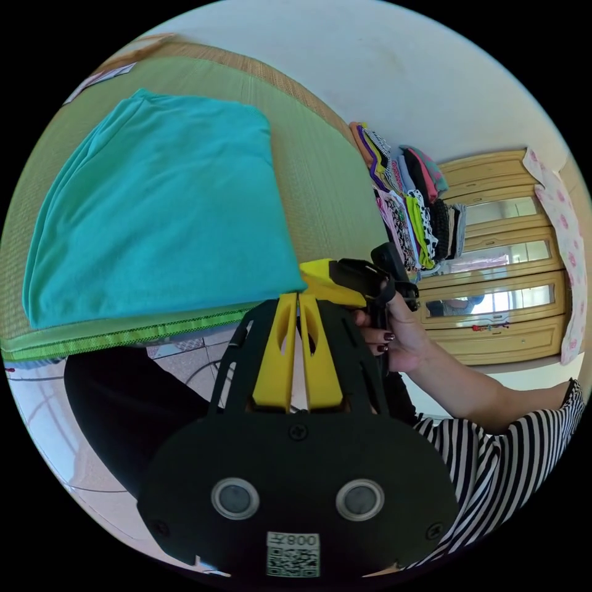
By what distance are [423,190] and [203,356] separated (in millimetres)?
2400

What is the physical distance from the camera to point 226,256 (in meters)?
0.233

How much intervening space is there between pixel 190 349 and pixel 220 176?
86.5 cm

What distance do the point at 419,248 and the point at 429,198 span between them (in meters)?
0.911

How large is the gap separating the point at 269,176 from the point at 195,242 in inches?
9.04

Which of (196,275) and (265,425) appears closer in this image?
(265,425)

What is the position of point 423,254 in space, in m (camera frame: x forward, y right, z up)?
(1.034, 0.894, 0.336)

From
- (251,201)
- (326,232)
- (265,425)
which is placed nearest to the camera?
(265,425)

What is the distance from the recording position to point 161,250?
0.592ft

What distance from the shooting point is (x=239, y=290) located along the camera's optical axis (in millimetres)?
240

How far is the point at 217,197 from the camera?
0.781 ft

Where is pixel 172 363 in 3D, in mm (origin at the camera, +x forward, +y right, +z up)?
(733, -654, -323)

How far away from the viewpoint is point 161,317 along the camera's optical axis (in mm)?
197

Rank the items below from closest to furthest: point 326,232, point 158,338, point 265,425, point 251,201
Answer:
point 265,425 < point 158,338 < point 251,201 < point 326,232

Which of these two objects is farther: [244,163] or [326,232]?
[326,232]

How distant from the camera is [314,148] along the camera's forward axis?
58.6 cm

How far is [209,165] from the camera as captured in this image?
0.779 feet

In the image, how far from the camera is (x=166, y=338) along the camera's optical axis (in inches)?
8.01

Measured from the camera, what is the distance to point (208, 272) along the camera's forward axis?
0.706 feet

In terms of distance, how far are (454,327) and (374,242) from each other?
177.7cm

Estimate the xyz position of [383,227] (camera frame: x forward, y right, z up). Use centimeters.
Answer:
(107.5, 59.8, 51.4)

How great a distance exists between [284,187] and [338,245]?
27.9 cm
